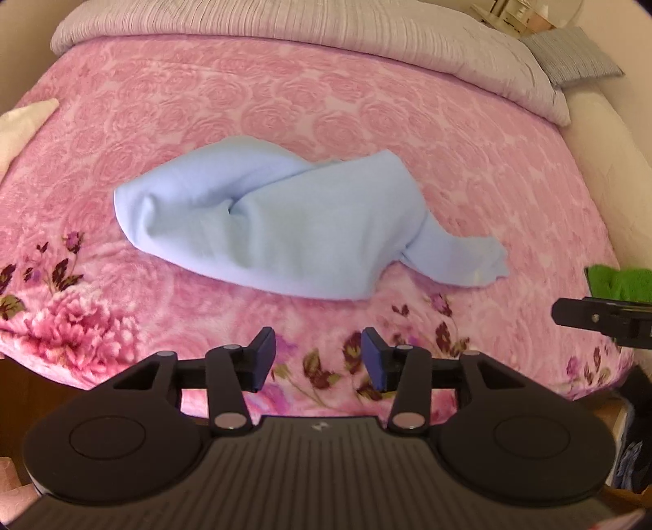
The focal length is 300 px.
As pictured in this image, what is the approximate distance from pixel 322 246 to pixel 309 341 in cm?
12.5

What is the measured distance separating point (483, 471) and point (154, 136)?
63.9cm

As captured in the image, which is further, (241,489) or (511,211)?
(511,211)

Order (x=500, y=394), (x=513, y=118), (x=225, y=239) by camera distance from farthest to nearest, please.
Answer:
(x=513, y=118) → (x=225, y=239) → (x=500, y=394)

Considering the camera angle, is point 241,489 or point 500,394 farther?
point 500,394

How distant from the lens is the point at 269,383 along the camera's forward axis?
0.360m

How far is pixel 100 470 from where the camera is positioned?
0.036 metres

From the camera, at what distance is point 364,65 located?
70.7cm

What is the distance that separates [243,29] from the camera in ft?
2.143

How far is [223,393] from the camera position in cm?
7.3

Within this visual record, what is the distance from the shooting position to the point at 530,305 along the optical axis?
1.575 feet

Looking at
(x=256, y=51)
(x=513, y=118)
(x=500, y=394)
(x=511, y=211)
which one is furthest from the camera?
(x=513, y=118)

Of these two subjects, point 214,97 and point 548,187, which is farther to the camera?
point 548,187

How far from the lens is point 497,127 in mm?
721

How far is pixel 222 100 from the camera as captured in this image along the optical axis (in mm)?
563

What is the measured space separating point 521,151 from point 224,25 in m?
0.928

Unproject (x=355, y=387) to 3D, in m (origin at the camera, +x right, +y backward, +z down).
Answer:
(0.048, -0.375, 0.165)

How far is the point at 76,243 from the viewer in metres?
0.372

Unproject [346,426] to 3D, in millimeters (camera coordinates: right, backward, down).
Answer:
(6, -61, 37)

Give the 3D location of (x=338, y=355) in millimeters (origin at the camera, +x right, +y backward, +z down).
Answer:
(25, -389, 123)

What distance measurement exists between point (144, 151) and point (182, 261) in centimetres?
27.8

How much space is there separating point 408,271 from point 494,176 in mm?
388

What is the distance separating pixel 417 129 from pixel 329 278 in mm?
460
